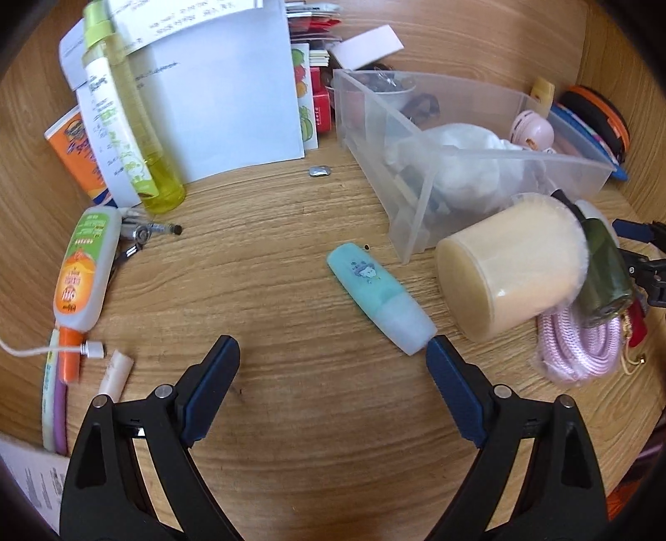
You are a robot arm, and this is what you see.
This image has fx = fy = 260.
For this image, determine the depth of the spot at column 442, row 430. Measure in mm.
97 mm
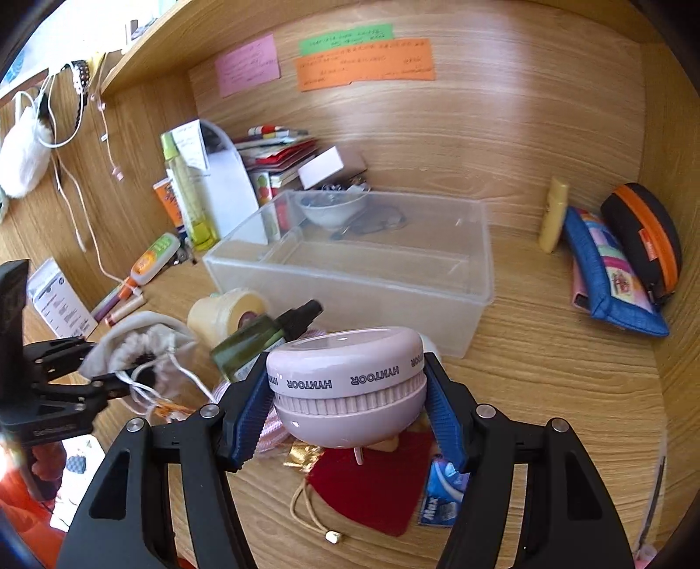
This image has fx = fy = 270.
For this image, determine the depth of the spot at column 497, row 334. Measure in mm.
219 mm
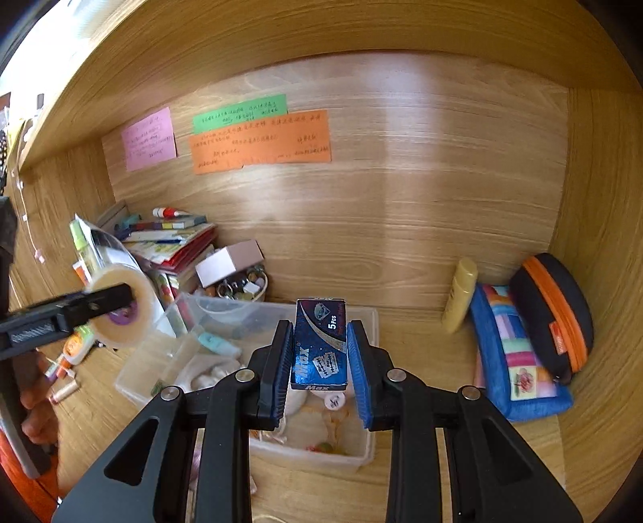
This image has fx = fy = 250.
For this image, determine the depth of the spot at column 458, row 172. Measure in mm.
240 mm
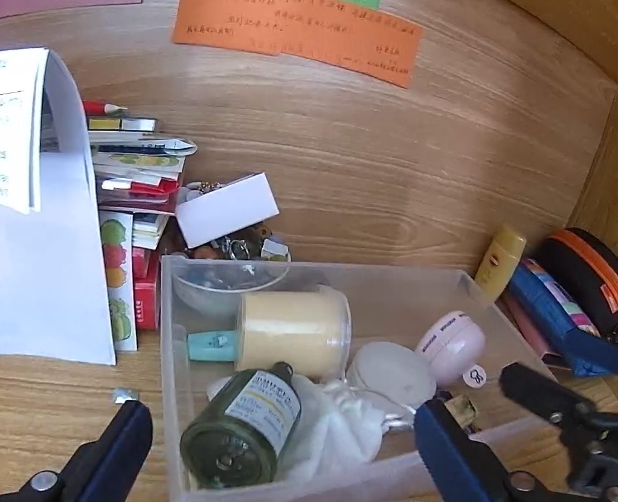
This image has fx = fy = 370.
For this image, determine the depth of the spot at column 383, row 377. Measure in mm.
238 mm
